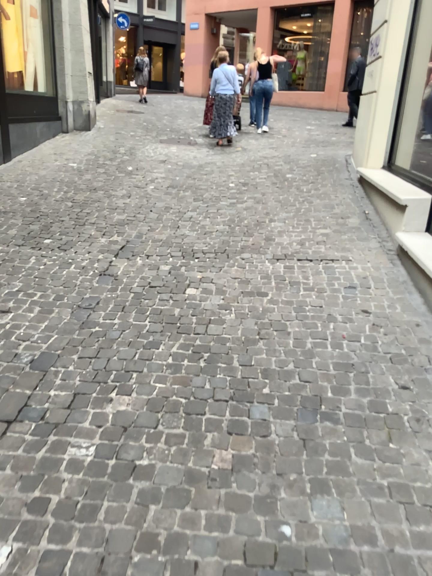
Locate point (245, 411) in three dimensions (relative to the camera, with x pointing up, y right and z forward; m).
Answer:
(-0.60, 0.14, 2.18)

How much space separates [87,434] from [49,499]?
1.16 ft

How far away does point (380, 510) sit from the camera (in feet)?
5.58

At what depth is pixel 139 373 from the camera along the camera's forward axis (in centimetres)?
246

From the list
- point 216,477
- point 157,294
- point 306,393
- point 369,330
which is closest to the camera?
point 216,477

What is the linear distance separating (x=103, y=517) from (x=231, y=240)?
2.89m

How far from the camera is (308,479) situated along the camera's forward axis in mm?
1829

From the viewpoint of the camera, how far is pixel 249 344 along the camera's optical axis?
2.71m

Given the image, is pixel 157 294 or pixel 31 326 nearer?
pixel 31 326

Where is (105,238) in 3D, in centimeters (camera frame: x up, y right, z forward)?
(39, -98, 427)

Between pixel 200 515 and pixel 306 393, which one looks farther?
pixel 306 393

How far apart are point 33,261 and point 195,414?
2.22 m

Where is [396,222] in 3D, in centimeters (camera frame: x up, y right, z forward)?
(52, 159, 417)

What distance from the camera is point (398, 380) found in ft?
7.87

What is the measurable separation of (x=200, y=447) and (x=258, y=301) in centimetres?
139

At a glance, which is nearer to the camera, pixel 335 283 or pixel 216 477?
pixel 216 477

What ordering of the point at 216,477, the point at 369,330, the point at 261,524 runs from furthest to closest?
the point at 369,330, the point at 216,477, the point at 261,524

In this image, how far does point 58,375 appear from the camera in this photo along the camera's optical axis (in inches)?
95.7

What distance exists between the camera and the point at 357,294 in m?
3.27

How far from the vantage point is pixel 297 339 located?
9.04 ft

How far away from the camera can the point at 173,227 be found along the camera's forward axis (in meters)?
4.54

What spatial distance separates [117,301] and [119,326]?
1.10ft

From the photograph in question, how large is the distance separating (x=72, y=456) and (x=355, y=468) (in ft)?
3.72
